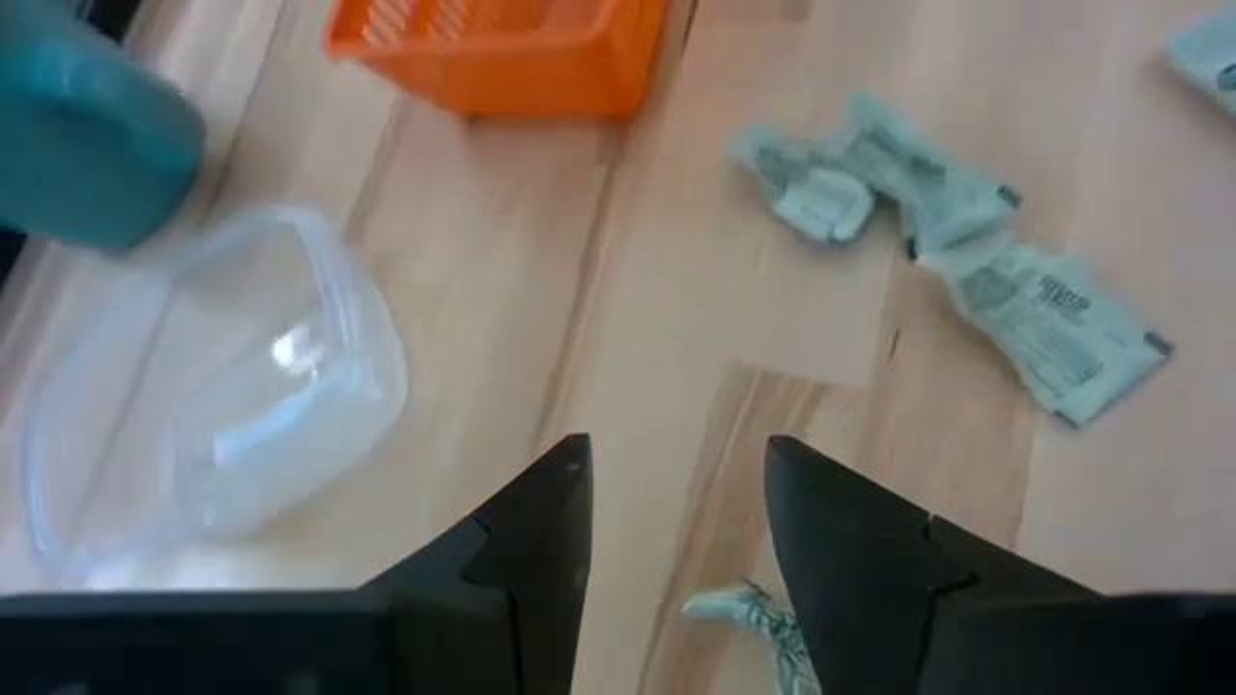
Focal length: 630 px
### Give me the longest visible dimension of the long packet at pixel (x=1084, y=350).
about 2.1 inches

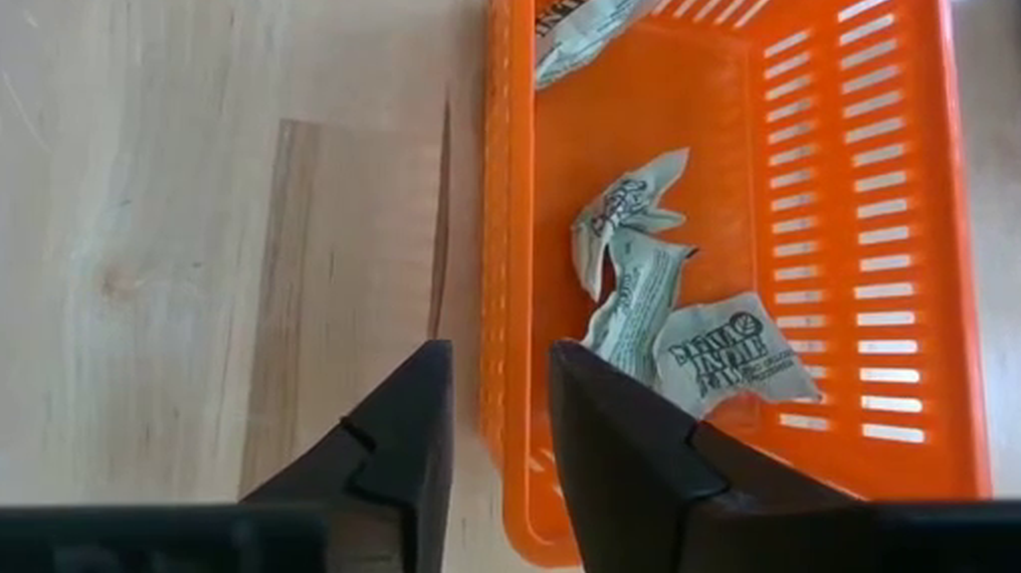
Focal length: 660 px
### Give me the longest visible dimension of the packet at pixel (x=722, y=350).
about 1.5 inches

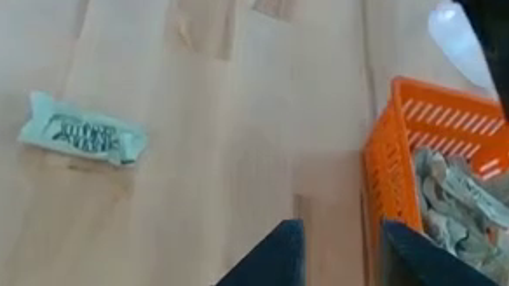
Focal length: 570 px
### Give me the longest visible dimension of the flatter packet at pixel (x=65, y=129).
about 2.2 inches

